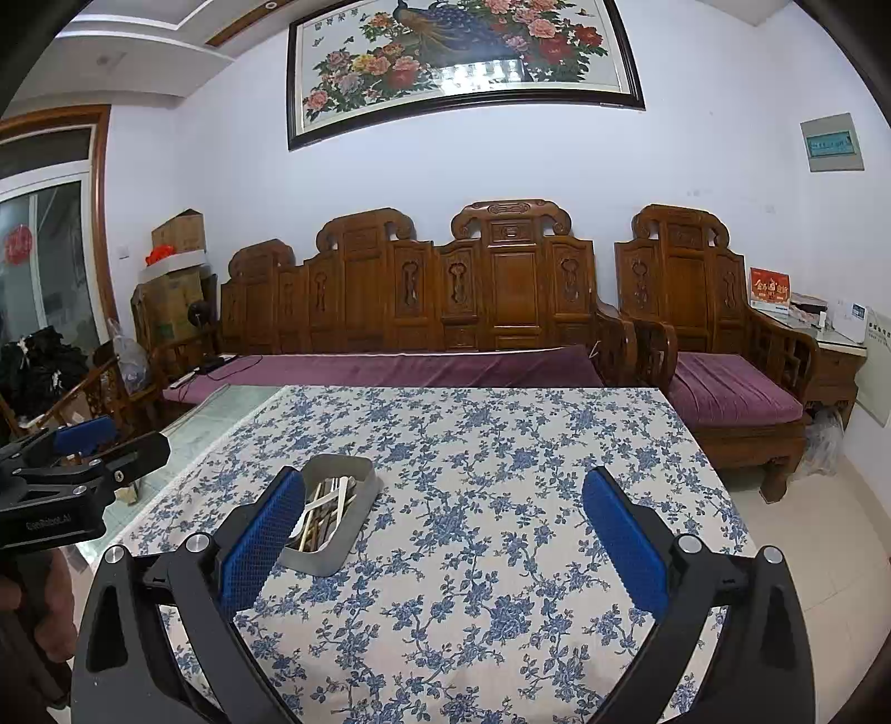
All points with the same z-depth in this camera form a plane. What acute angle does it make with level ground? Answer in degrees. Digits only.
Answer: 69
